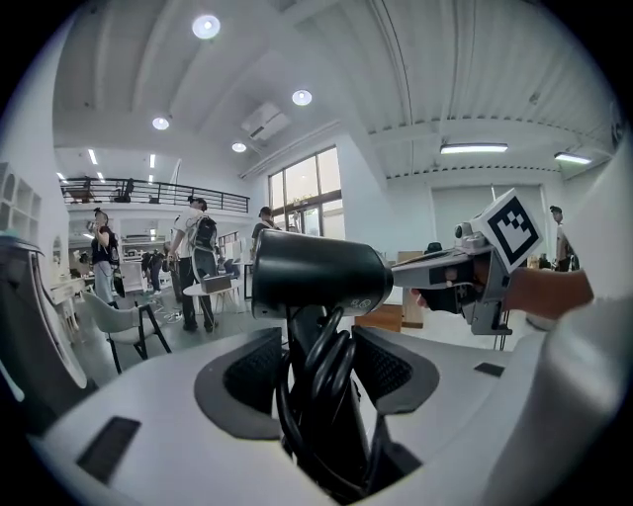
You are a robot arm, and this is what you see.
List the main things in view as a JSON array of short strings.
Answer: ["black cylindrical device", "black cables", "square black-and-white marker", "hand-held device", "chair", "people", "backpack", "ceiling lights", "large window", "balcony railing"]
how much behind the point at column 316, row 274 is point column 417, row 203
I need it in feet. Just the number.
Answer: 9.5
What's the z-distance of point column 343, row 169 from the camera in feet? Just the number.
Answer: 12.3
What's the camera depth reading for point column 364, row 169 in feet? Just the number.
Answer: 11.4
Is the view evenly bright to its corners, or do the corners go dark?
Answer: The corners go dark.
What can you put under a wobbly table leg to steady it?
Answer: A folded piece of cardboard
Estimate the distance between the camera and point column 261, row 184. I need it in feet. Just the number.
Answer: 18.1
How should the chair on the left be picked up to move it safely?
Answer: Grip it firmly by its frame or armrests and lift it clear of the floor, keeping away from people walking nearby.
